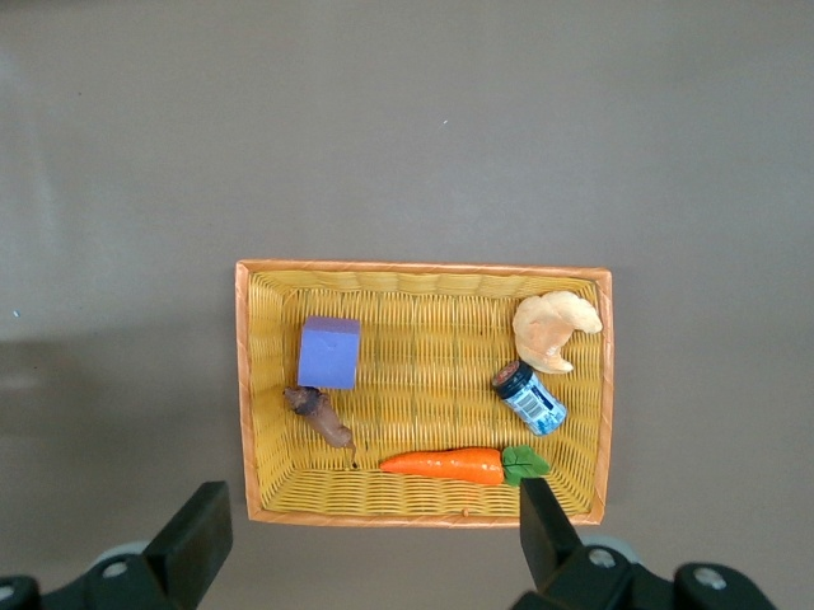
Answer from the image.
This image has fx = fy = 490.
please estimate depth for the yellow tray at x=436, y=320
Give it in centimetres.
The yellow tray at x=436, y=320 is at a depth of 57.5 centimetres.
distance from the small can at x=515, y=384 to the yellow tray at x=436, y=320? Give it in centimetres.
The small can at x=515, y=384 and the yellow tray at x=436, y=320 sit about 11.4 centimetres from each other.
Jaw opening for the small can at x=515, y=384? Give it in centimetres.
For the small can at x=515, y=384, the width is 4.3 centimetres.
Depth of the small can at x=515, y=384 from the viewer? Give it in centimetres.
The distance from the camera to the small can at x=515, y=384 is 54.2 centimetres.
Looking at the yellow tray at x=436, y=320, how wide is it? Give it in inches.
The real-world width of the yellow tray at x=436, y=320 is close to 15.5 inches.
